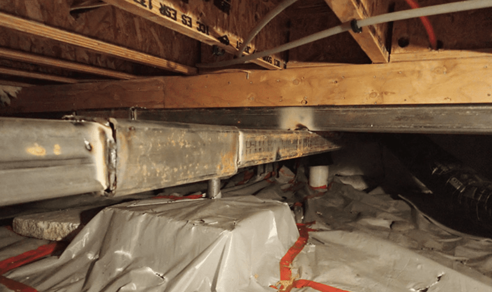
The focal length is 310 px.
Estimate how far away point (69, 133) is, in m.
0.510
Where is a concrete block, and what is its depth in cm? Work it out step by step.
Position in the image: (55, 223)
Endpoints: (13, 229), (102, 207)
Apparent span = √((102 − 13)² + (229 − 207)²) = 92 px
Actual span ≈ 33.0 cm
Distance = focal length × actual span ÷ apparent span = 310 × 33.0 ÷ 92 = 111.2 cm
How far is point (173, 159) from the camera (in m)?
0.651
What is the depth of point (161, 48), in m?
1.287
